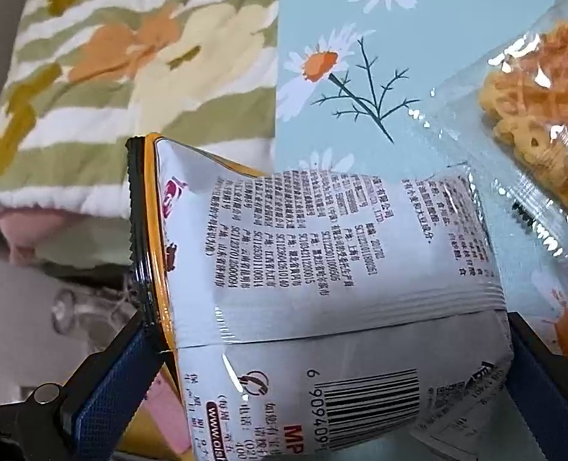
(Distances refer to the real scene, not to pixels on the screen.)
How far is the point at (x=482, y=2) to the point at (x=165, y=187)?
Approximately 19.0 centimetres.

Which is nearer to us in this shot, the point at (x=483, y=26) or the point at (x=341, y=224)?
The point at (x=341, y=224) is closer.

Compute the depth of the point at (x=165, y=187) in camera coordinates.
The point at (x=165, y=187) sits about 10.5 centimetres away.

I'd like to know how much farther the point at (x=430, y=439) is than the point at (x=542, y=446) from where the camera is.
The point at (x=430, y=439) is farther by 2.6 centimetres.

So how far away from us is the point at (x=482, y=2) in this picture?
That's 16.1 centimetres.

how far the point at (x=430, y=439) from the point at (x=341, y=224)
I get 6.7 centimetres.

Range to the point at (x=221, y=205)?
10.0 centimetres, roughly.

